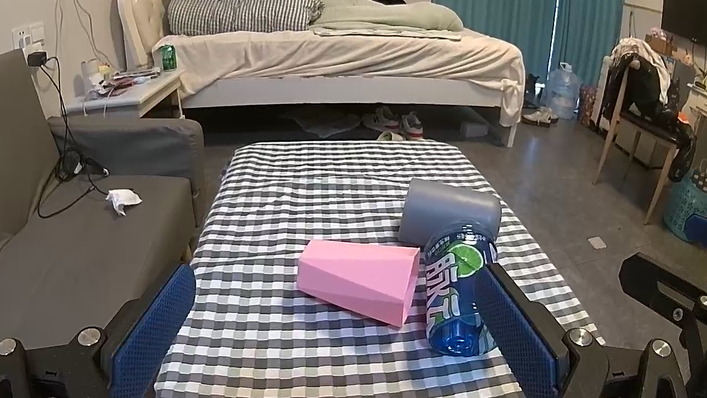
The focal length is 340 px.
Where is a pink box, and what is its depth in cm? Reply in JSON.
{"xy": [369, 279], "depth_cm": 25.2}
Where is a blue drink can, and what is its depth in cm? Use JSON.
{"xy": [455, 254], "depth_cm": 25.6}
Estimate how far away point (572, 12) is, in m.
2.653
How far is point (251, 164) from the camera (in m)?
0.510
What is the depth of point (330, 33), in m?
1.538
